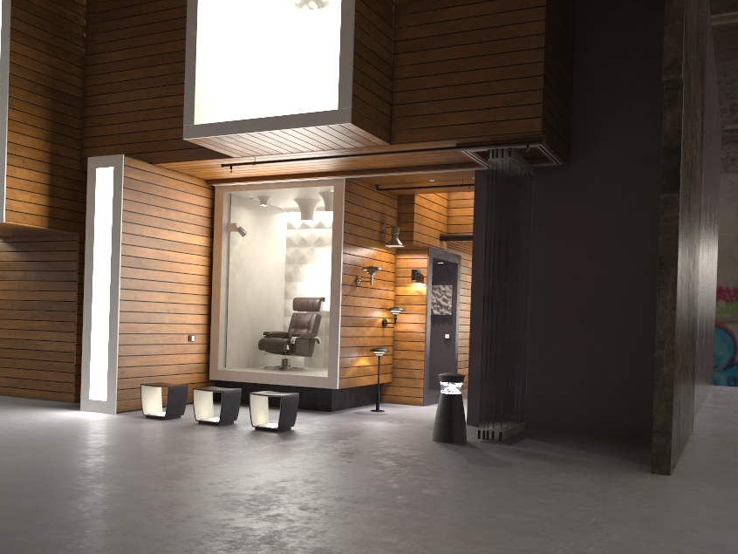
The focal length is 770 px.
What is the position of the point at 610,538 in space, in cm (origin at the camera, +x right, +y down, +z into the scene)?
(136, 148, 430)

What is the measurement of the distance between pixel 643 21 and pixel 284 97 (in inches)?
166

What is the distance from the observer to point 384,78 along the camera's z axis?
8.14 m

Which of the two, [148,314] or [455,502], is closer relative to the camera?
[455,502]

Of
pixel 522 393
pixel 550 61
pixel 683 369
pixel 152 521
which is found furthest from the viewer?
pixel 522 393

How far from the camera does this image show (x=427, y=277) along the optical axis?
11.2 meters

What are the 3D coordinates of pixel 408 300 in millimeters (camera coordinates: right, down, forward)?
(578, 347, 11285)

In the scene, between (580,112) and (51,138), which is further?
(51,138)

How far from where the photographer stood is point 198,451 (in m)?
6.68

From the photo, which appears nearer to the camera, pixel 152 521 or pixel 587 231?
pixel 152 521

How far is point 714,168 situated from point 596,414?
8.11 meters

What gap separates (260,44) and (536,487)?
624 centimetres

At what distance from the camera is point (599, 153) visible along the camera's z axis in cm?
871

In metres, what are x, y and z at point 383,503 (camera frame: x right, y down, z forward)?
(0.09, 1.48, 4.95)

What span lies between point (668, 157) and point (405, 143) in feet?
8.98

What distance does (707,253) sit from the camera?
12.6 metres

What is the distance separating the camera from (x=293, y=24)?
9.82 metres

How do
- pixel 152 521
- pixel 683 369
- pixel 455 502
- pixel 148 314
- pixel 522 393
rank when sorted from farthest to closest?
pixel 148 314 > pixel 522 393 > pixel 683 369 > pixel 455 502 > pixel 152 521

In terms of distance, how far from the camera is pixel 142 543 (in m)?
3.90

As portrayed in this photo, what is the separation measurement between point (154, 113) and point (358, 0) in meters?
3.37

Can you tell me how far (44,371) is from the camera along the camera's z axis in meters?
10.3

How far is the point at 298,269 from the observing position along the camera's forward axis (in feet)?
39.6

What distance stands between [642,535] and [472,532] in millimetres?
994
